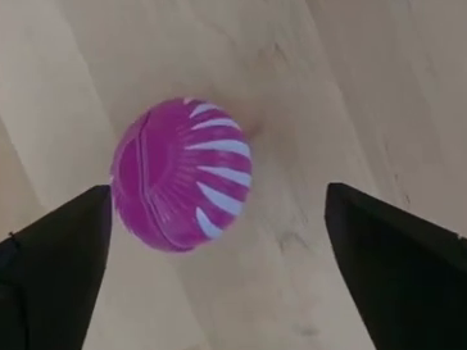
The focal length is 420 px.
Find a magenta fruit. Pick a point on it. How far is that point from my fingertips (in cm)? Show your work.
Where the fingertips would meet: pixel (217, 200), depth: about 10.9 cm
Magenta fruit: pixel (182, 191), depth: about 13.4 cm
Ahead = object depth - fingertip depth = 13.4 - 10.9 = 2.5 cm
Right of the fingertips: about -0.9 cm
Down from the fingertips: about 0.1 cm
Distance = sqrt(ahead^2 + right^2 + down^2) = sqrt(2.5^2 + (-0.9)^2 + 0.1^2) = 2.7 cm
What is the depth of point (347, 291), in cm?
17.8
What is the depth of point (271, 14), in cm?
16.8
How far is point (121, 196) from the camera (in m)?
0.144
